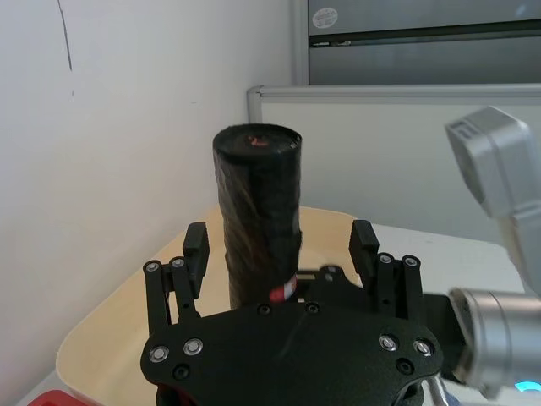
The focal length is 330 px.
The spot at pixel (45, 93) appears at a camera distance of 30.7 centimetres.
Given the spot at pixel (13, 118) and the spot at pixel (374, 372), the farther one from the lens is the spot at pixel (13, 118).
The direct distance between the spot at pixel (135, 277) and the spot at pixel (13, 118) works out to 20.4 centimetres.
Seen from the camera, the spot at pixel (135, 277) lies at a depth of 39.3 centimetres.
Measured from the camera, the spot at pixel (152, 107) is 44.1 centimetres away.
